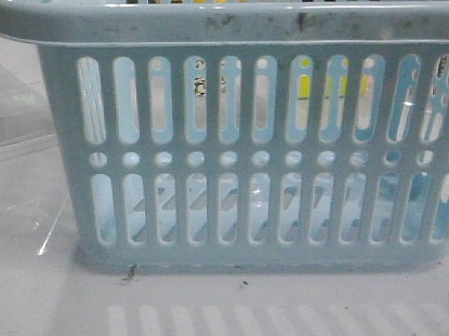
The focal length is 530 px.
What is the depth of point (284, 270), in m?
0.36
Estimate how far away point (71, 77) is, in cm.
28.8
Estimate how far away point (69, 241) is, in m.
0.39
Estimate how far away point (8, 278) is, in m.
0.35
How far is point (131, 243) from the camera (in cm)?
33.9
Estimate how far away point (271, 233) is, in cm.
33.5
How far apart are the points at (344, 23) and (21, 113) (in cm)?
44.2
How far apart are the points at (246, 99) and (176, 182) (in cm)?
6.7
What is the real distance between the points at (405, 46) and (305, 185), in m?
0.10
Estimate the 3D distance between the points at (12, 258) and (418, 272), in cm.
27.6
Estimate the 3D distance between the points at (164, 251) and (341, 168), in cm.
12.3
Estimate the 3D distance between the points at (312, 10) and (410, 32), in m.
0.05
